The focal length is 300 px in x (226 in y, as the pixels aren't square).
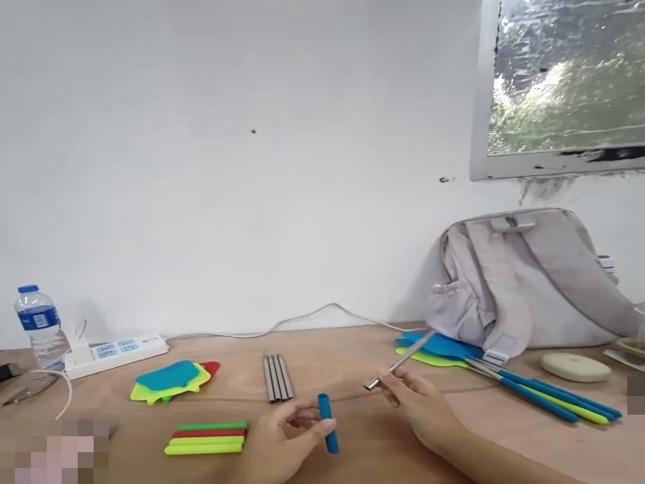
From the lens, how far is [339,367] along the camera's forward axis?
0.519 m

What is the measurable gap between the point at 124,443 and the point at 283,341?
1.280 feet

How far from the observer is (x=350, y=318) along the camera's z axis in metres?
0.746

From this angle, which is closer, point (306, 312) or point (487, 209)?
point (306, 312)

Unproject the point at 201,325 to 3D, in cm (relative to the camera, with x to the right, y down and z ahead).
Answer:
(-29.4, 26.7, 65.9)

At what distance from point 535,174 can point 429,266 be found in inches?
15.26

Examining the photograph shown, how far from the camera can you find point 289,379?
18.43 inches

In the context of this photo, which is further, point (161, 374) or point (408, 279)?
point (408, 279)

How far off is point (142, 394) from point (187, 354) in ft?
0.538

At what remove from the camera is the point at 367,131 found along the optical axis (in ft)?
2.306

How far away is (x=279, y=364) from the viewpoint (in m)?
0.522

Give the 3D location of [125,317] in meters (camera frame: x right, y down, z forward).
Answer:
(-0.477, 0.238, 0.624)

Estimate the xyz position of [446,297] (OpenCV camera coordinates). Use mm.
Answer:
(245, 152, 647)

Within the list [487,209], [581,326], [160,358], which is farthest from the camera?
[487,209]

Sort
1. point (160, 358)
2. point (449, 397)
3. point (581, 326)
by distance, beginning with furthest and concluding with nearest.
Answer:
1. point (581, 326)
2. point (160, 358)
3. point (449, 397)

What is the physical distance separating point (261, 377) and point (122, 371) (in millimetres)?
289

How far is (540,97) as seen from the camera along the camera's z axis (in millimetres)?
8195

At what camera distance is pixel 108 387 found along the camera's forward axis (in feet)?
1.407

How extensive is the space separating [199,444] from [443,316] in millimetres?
538

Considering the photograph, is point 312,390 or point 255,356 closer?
point 312,390

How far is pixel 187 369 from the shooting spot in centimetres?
47.9

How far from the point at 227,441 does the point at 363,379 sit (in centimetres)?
25.6

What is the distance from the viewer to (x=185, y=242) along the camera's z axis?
614 millimetres
